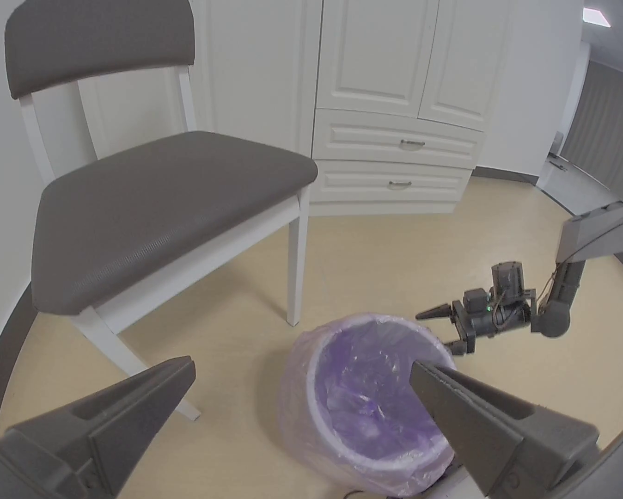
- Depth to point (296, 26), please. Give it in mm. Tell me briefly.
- Looking through the camera, point (296, 26) is about 539 millimetres away.
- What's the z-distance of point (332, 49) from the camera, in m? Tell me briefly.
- The z-distance from the camera to point (332, 49) is 0.602 metres.
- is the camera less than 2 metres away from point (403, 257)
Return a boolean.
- True
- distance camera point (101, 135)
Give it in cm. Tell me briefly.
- From where the picture was taken, point (101, 135) is about 59.5 centimetres away.
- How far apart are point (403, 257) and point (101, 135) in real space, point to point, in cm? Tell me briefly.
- From point (403, 257) to point (101, 135) it is 117.7 centimetres.
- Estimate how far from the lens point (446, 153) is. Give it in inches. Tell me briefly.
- From the lens, point (446, 153) is about 35.9 inches away.
